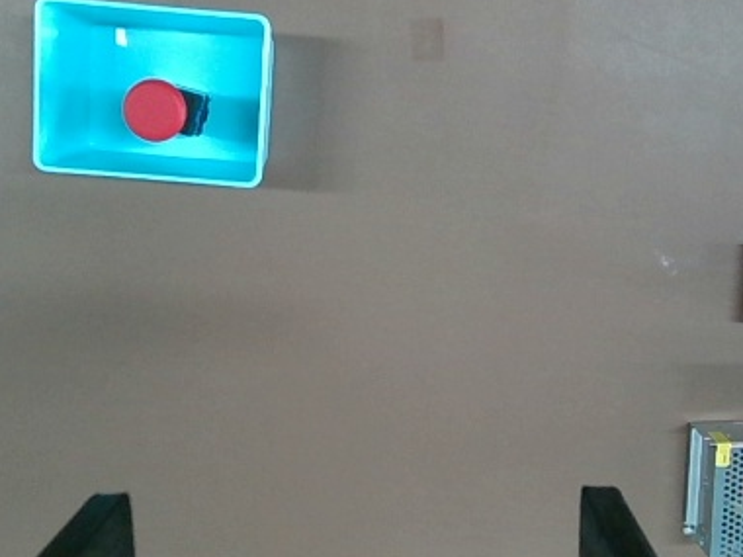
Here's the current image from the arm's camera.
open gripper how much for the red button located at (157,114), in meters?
Close to 0.038 m.

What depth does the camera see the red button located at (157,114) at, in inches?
About 18.4 in.

